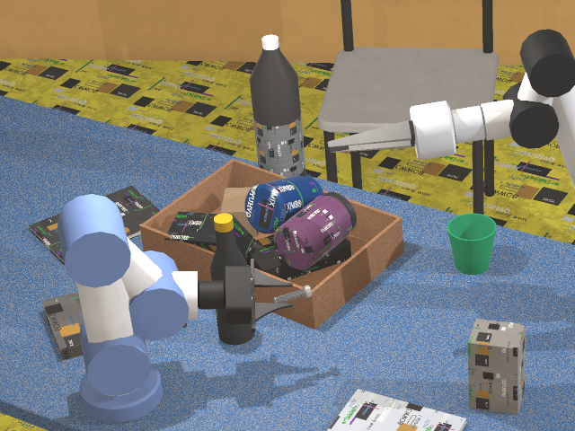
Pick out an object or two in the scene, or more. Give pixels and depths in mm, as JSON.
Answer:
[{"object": "jar", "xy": [314, 230], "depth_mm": 2755}]

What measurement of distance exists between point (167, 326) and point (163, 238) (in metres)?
0.35

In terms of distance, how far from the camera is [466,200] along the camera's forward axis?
4663mm

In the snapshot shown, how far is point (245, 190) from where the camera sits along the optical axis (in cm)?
298.3

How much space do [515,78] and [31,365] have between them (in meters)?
2.87

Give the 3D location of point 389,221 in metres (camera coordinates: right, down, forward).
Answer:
(0.178, 0.010, 2.855)

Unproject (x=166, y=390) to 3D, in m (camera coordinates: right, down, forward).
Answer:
(-0.193, 0.279, 2.614)

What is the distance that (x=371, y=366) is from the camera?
2623mm

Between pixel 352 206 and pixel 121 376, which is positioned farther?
pixel 352 206

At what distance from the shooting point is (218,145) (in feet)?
16.49

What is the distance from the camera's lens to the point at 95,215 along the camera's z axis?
2.40 m

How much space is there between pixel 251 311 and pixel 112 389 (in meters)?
0.24

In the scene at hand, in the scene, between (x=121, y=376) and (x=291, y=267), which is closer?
(x=121, y=376)

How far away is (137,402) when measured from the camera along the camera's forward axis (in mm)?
2542

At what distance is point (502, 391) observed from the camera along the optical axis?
2.48 m

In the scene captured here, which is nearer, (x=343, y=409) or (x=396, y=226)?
(x=343, y=409)

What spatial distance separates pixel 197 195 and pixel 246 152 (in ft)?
6.58

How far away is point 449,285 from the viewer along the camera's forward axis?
2791 mm
